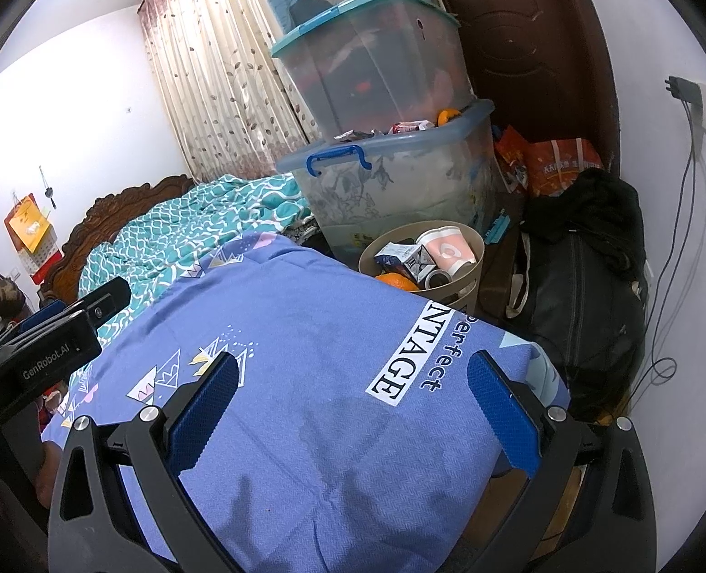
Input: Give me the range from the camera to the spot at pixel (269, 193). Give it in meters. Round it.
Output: 0.96m
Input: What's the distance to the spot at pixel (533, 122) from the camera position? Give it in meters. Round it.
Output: 0.87m
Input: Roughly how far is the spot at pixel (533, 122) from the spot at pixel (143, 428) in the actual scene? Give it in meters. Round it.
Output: 1.39m
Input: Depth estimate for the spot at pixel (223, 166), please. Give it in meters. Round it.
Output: 1.84m
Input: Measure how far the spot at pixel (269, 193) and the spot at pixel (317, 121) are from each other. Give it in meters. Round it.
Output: 0.44m
